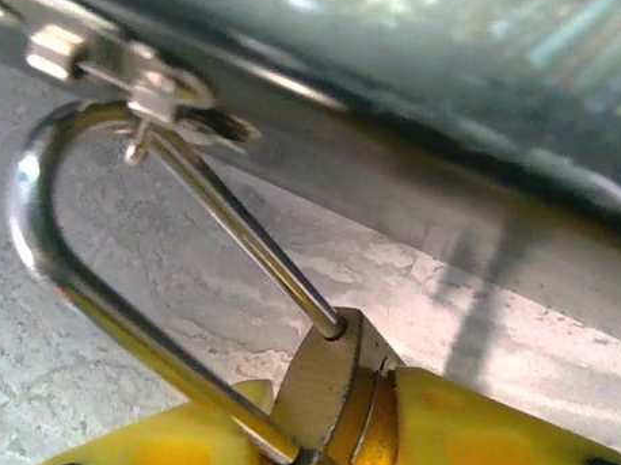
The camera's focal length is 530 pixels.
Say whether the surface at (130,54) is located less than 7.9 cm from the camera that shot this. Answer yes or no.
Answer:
Yes.
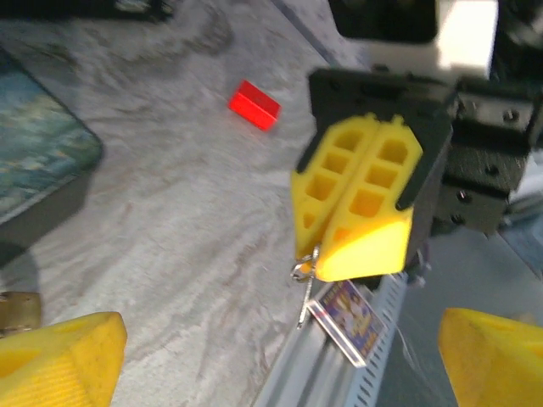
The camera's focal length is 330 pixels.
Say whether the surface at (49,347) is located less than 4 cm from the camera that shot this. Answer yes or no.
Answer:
No.
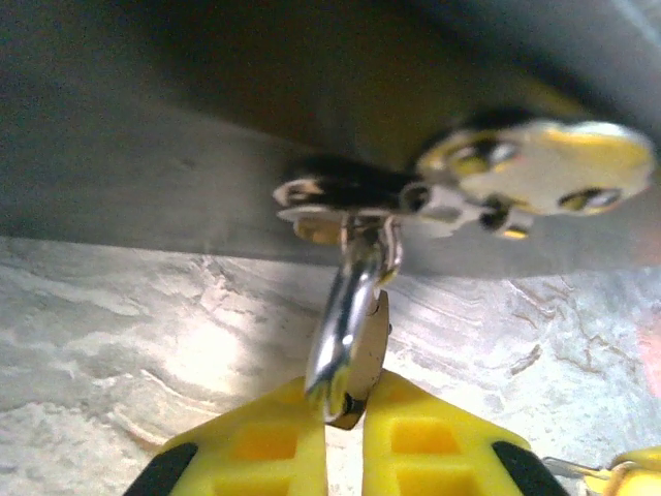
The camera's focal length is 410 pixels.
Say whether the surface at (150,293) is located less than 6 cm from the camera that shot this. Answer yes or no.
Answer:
No.
